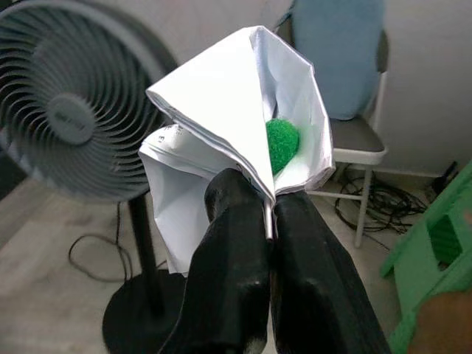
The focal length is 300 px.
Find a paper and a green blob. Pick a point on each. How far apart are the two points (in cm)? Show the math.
Paper: pixel (249, 79), depth ≈ 9.7 cm
Green blob: pixel (282, 134), depth ≈ 9.9 cm
Offset across the image ≈ 2.1 cm
Depth offset = 9.9 - 9.7 = 0.2 cm
Distance = √(offset across the image² + depth offset²) = √(2.1² + 0.2²) = 2.1 cm
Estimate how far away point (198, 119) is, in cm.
8.4
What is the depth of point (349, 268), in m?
0.064
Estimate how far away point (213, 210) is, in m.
0.083
